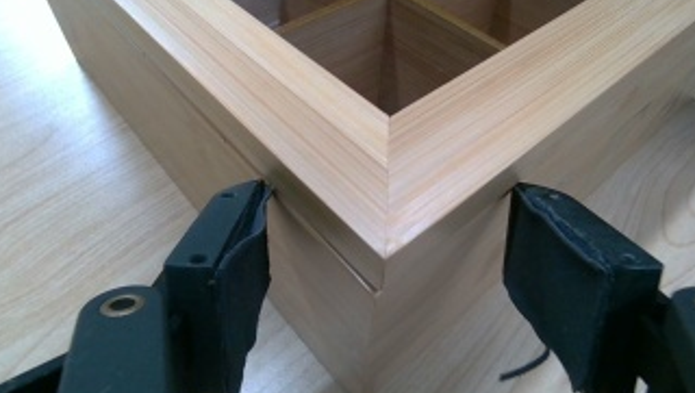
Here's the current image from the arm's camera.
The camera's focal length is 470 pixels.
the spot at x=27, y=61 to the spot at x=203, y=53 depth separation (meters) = 0.148
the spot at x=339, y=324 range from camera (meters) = 0.099
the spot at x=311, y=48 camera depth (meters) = 0.146
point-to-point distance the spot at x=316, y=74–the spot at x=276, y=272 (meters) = 0.058
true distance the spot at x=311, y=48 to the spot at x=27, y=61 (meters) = 0.187
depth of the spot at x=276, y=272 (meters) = 0.127
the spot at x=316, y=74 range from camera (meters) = 0.091
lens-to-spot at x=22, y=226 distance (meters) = 0.181
